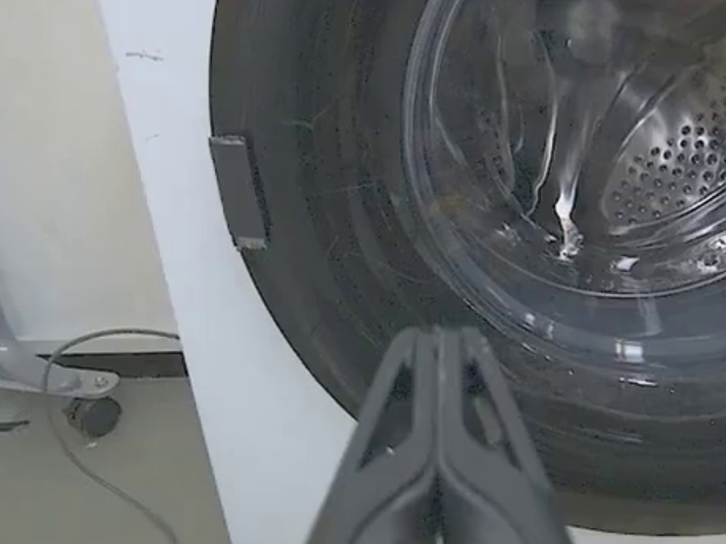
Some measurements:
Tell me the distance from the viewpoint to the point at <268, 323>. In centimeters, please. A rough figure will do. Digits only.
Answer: 49
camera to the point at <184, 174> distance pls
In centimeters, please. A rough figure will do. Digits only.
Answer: 45
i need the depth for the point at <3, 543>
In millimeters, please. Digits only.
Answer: 917
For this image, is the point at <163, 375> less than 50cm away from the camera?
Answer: no
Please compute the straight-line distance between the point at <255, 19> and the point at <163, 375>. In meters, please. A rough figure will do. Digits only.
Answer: 0.90
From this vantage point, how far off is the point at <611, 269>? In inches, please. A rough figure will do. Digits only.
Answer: 19
